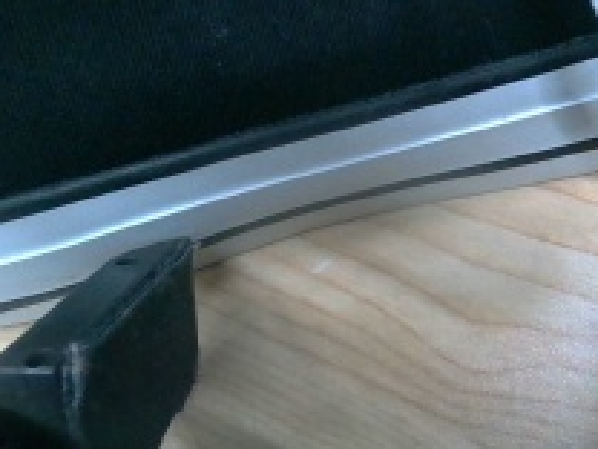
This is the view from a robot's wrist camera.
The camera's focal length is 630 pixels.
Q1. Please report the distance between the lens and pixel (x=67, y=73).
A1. The camera is 7.9 centimetres from pixel (x=67, y=73).

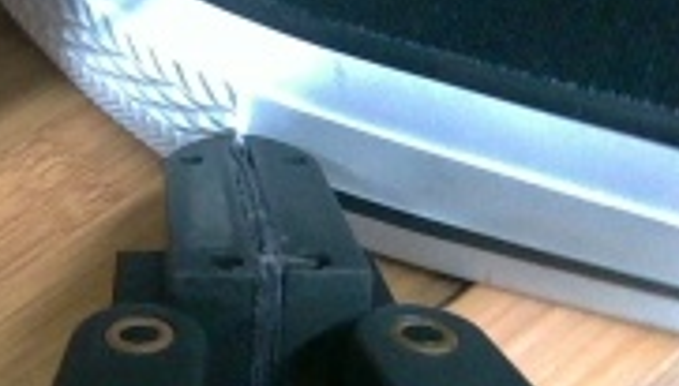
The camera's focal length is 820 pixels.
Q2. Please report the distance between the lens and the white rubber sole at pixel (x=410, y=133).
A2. The camera is 10.2 centimetres from the white rubber sole at pixel (x=410, y=133).

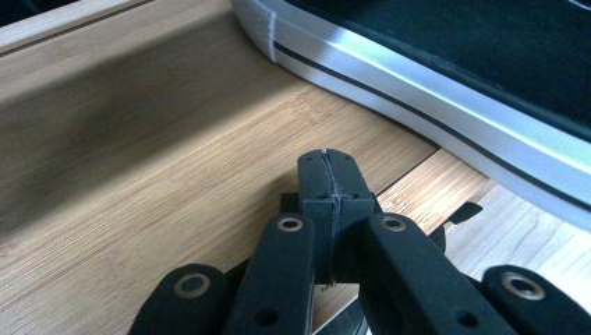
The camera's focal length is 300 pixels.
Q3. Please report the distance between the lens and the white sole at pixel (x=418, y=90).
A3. The camera is 11.2 centimetres from the white sole at pixel (x=418, y=90).

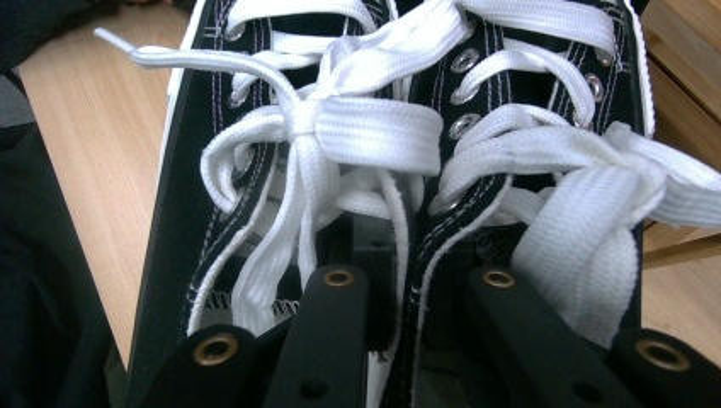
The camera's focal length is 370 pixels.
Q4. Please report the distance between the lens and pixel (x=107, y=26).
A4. The camera is 35.4 centimetres from pixel (x=107, y=26).

